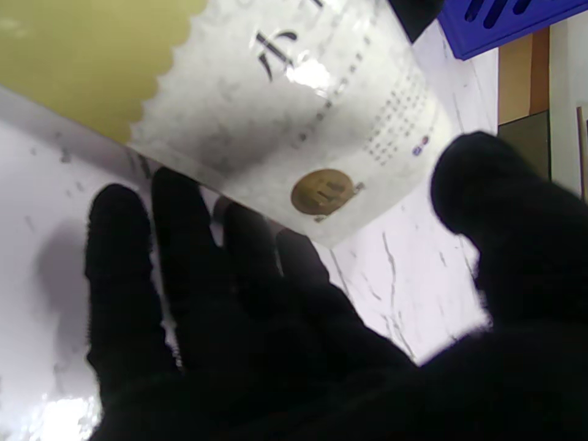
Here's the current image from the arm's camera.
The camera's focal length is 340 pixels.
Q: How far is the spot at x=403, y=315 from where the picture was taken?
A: 250 mm
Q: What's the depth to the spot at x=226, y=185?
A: 118 mm
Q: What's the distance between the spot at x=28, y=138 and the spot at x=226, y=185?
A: 64 mm
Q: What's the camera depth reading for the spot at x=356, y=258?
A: 215 mm
